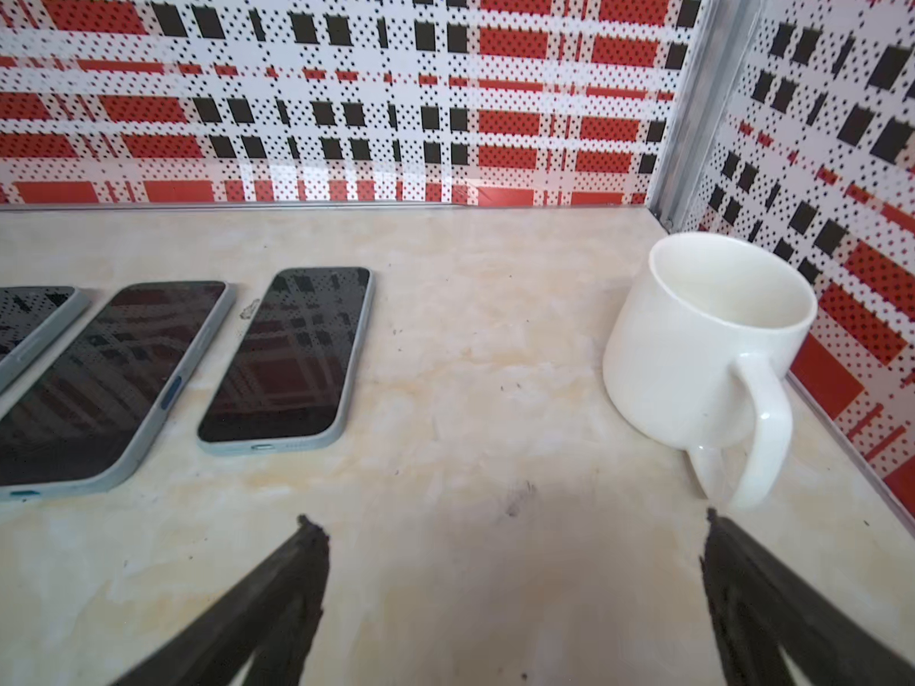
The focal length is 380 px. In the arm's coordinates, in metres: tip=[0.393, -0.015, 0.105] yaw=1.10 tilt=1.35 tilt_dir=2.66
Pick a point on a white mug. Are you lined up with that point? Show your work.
White mug: pixel (719, 291)
Where the gripper would land if lowered straight down: (497, 661)
Error right in the picture ~ 0.127 m
Error up in the picture ~ 0.152 m
Picture right, in the arm's axes = (cos(yaw), sin(yaw)) = (cos(1.10), sin(1.10)) = (0.454, 0.891)
Picture up, in the arm's axes = (-sin(yaw), cos(yaw)) = (-0.891, 0.454)
Move = error right * picture right + error up * picture up = 0.127 * (0.454, 0.891) + 0.152 * (-0.891, 0.454) = (-0.078, 0.182) m
New position = tip + move = (0.393, -0.015) + (-0.078, 0.182) = (0.315, 0.167) m
Distance to move = sqrt((-0.078)**2 + 0.182**2) = 0.198 m
Lined up (within 0.02 m)? 0.198 >= 0.02, so no
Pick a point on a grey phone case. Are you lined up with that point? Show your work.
Grey phone case: pixel (291, 444)
Where the gripper would land if lowered straight down: (497, 661)
Error right in the picture ~ -0.111 m
Error up in the picture ~ 0.081 m
Picture right, in the arm's axes = (cos(yaw), sin(yaw)) = (cos(1.10), sin(1.10)) = (0.454, 0.891)
Picture up, in the arm's axes = (-sin(yaw), cos(yaw)) = (-0.891, 0.454)
Move = error right * picture right + error up * picture up = -0.111 * (0.454, 0.891) + 0.081 * (-0.891, 0.454) = (-0.123, -0.062) m
New position = tip + move = (0.393, -0.015) + (-0.123, -0.062) = (0.270, -0.077) m
Distance to move = sqrt((-0.123)**2 + (-0.062)**2) = 0.138 m
Lined up (within 0.02 m)? 0.138 >= 0.02, so no
